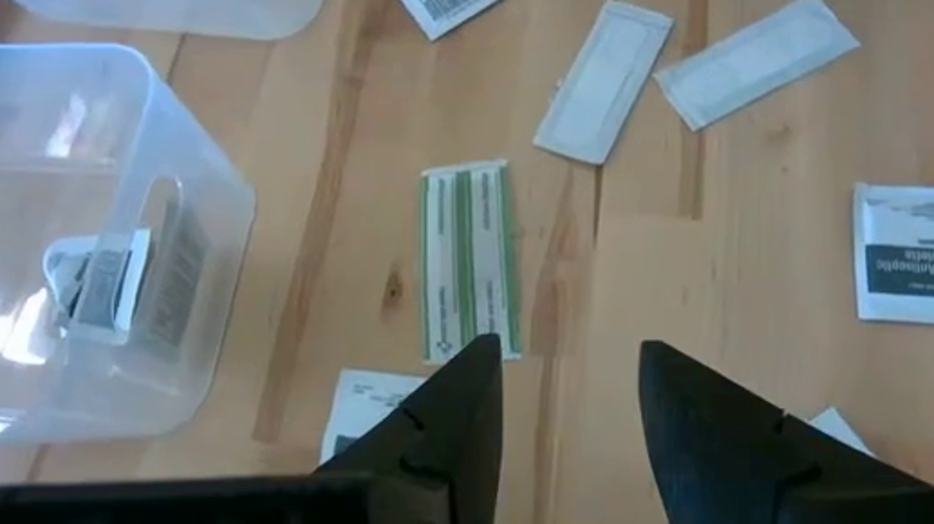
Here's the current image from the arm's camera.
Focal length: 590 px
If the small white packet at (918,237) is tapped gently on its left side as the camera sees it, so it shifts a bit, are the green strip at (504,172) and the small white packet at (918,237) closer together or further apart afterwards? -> further apart
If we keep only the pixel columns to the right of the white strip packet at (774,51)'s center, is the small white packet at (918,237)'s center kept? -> yes
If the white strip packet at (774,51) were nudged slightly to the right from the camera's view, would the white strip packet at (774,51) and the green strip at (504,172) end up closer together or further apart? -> further apart
